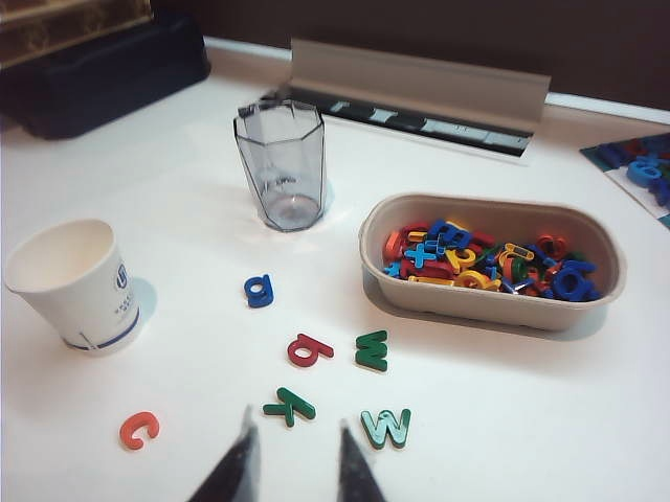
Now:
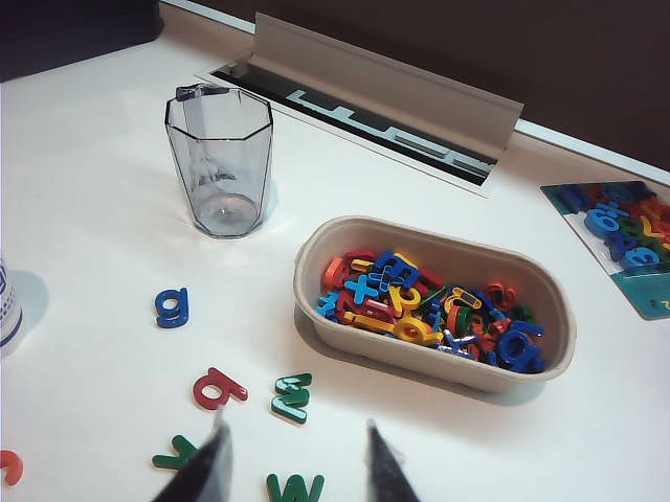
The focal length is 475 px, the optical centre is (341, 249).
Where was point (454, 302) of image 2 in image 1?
[508, 256]
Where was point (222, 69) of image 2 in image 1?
[268, 94]
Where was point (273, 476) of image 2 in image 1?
[366, 412]
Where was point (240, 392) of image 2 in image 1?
[327, 351]
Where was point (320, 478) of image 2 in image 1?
[407, 411]
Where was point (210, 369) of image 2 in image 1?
[299, 335]
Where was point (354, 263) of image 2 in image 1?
[410, 235]
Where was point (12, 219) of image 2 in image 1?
[116, 238]
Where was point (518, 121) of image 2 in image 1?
[548, 95]
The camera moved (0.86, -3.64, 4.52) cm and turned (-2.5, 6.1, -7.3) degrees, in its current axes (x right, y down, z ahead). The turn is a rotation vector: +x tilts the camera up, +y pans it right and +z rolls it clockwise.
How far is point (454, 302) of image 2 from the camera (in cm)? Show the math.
In image 1: (508, 256)
Lens distortion: small
Without the rotation = (508, 256) rotated by (2.5, -6.1, 7.3) degrees = (452, 253)
Shift in y = 253 - 302 = -49 px
Pixels from centre = 253 - 249 = 4 px
Depth = (focal length × move down - pixels from centre × move ahead) / shift = (475 × (-3.64) - 4 × 4.52) / (-49) = (-1729 - 18.08) / (-49) = -1747.08 / (-49) = 35.7 cm
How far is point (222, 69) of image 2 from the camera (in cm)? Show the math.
In image 1: (268, 94)
Lens distortion: small
Without the rotation = (268, 94) rotated by (2.5, -6.1, 7.3) degrees = (236, 56)
Shift in x = 236 - 222 = 14 px
Pixels from centre = 236 - 341 = -105 px
Depth = (focal length × move right - pixels from centre × move ahead) / shift = (475 × 0.86 - (-105) × 4.52) / 14 = (408.5 - (-474.6)) / 14 = 883.1 / 14 = 63.1 cm
